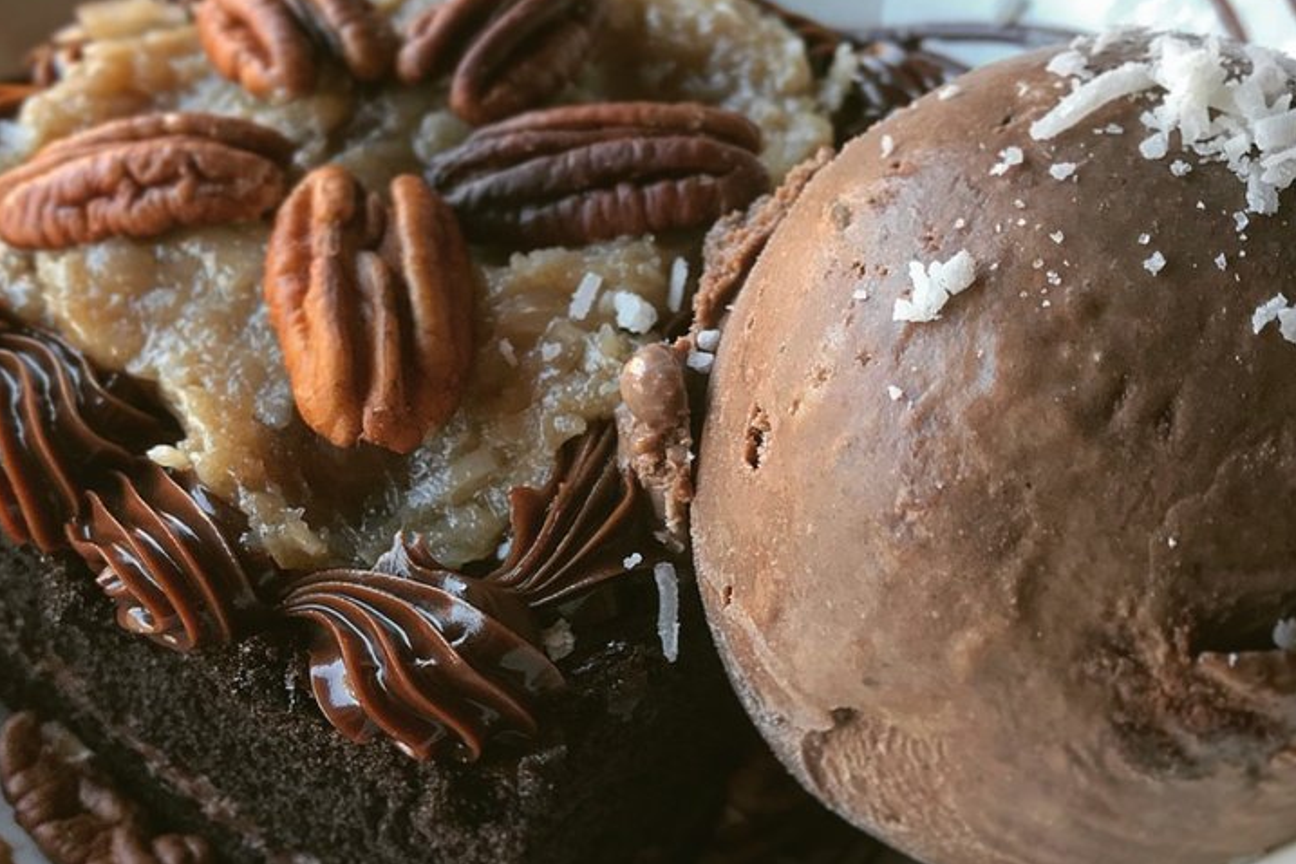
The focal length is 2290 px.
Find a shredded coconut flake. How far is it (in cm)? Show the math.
Location: (1092, 98)
Opposite edges: (1029, 134), (1148, 67)
Apparent span = √((1148 − 1029)² + (134 − 67)²) = 137 px
Real span ≈ 1.1 cm
Depth = focal length × real span ÷ apparent span = 2290 × 1.1 ÷ 137 = 18.4 cm
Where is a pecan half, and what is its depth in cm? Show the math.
Location: (601, 170)
Opposite edges: (441, 188), (756, 156)
Apparent span = √((756 − 441)² + (188 − 156)²) = 317 px
Real span ≈ 3.2 cm
Depth = focal length × real span ÷ apparent span = 2290 × 3.2 ÷ 317 = 23.1 cm
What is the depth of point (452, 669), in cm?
20.7
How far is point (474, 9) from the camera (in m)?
0.25
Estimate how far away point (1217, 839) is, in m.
0.19
